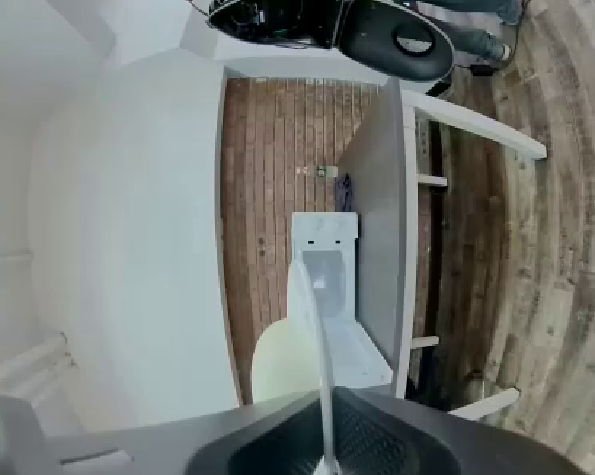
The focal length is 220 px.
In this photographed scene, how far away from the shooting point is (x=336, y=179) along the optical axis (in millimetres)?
1261

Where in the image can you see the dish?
[316, 352]

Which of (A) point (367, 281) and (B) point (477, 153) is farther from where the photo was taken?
(B) point (477, 153)

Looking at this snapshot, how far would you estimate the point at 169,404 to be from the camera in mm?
1177

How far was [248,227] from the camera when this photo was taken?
1.33 meters

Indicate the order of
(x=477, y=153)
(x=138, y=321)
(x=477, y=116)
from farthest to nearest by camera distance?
(x=138, y=321) > (x=477, y=153) > (x=477, y=116)

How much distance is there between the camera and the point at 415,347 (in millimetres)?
1287

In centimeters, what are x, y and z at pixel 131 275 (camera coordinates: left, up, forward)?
(100.7, -18.1, 119.0)

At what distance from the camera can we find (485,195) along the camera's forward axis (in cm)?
96.3

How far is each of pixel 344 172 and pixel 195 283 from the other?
39.15 inches

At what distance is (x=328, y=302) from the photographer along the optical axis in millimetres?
913

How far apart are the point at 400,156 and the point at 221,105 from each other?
1.16 meters

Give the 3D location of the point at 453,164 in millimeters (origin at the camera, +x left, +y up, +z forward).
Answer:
(-987, 525, 1231)

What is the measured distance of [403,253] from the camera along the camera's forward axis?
1.683ft

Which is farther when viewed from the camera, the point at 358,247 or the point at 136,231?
the point at 136,231

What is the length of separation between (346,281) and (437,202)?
1.00 m

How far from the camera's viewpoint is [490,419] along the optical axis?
641 millimetres

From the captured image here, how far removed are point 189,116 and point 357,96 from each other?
1.02 metres
